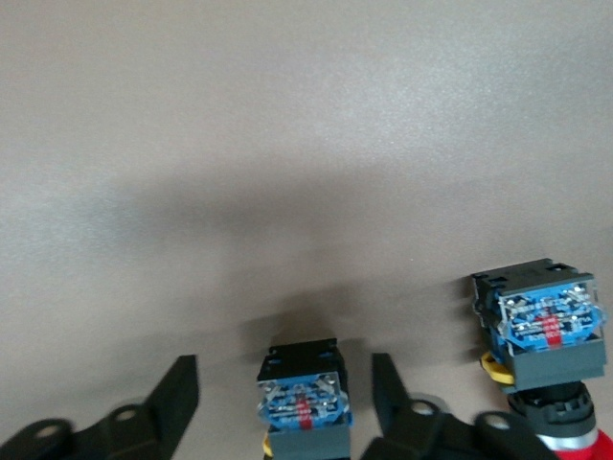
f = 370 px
(1) Depth of the spot at (36, 58) from the viewer, in centimeters?
Solution: 15.2 cm.
(2) From where this photo was taken, how far away is the spot at (350, 422), in centimeters?
Solution: 14.7 cm.
(3) Taking the spot at (518, 24) as the closer one, how much farther is the spot at (256, 353), in centimeters?
Solution: 3.3 cm.
(4) i need the depth for the spot at (177, 88)
In centimeters, please.
Solution: 15.0 cm.
(5) Let me know the depth of the spot at (541, 209). In centimeters, please.
Solution: 15.0 cm.
(6) Range to the spot at (332, 23), in centimeters?
Solution: 14.2 cm.
